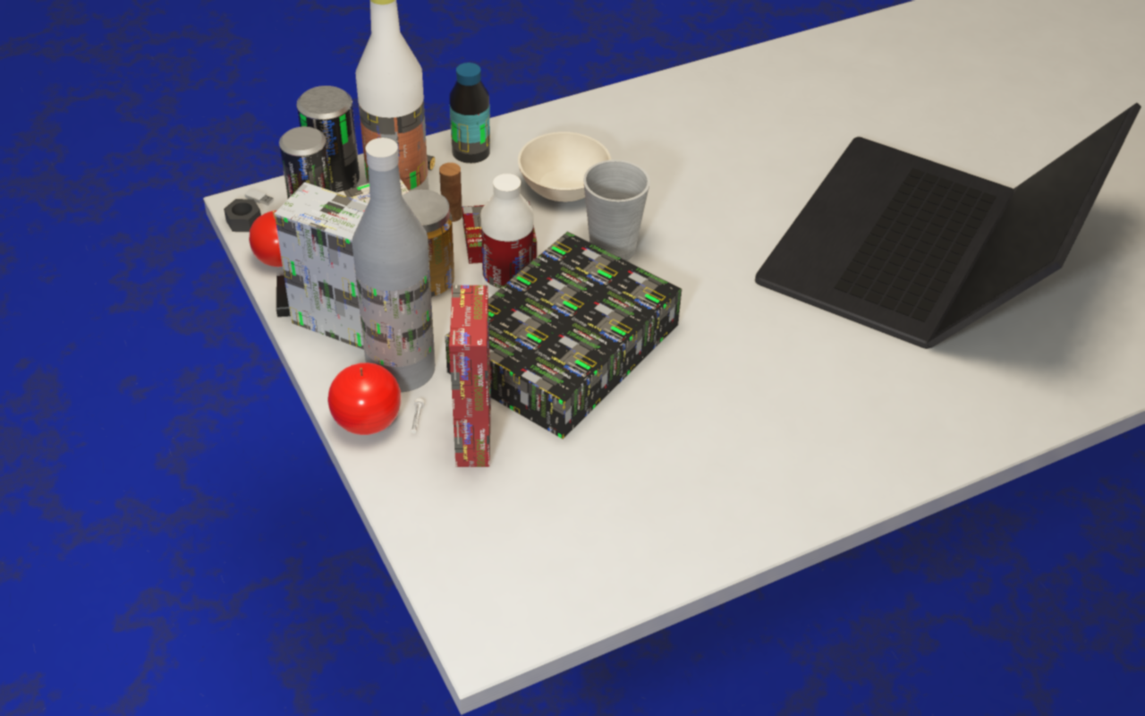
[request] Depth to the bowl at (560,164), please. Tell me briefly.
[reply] It's 6.0 ft away.
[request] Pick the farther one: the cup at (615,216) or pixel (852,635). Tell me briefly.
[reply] Pixel (852,635), I'd say.
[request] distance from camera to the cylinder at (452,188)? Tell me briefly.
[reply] The depth is 5.7 ft.
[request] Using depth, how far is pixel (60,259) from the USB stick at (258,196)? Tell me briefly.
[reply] Best guess: 3.9 ft.
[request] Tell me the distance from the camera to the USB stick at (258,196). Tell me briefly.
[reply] 5.8 ft or so.
